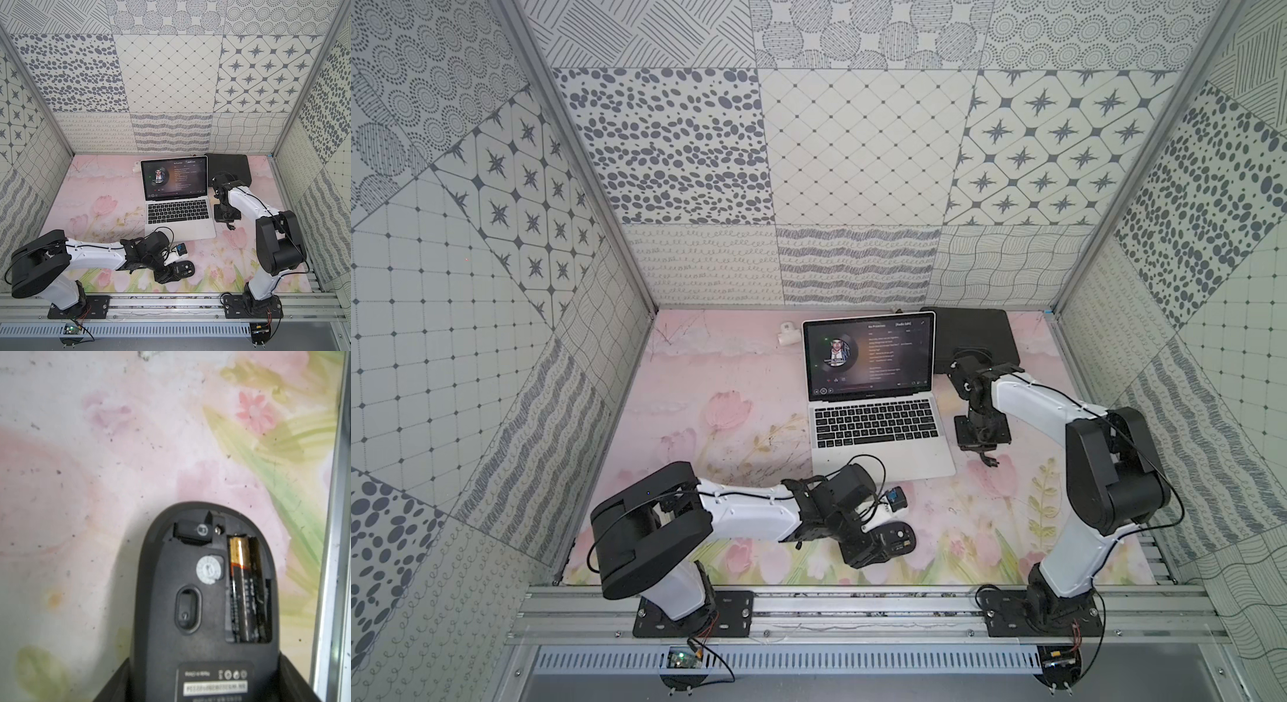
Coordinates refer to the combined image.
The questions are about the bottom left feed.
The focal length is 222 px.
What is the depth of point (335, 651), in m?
0.131
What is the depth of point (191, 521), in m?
0.093
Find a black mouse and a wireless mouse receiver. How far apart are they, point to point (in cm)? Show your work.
Black mouse: at (200, 612), depth ≈ 8.0 cm
Wireless mouse receiver: at (192, 531), depth ≈ 8.9 cm
Difference in the image plane ≈ 2.8 cm
Depth difference = 8.9 − 8.0 = 0.9 cm
Straight-line distance = √(difference in the image plane² + depth difference²) = √(2.8² + 0.9²) = 2.9 cm
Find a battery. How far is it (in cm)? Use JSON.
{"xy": [242, 587], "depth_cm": 8.9}
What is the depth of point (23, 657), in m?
0.088
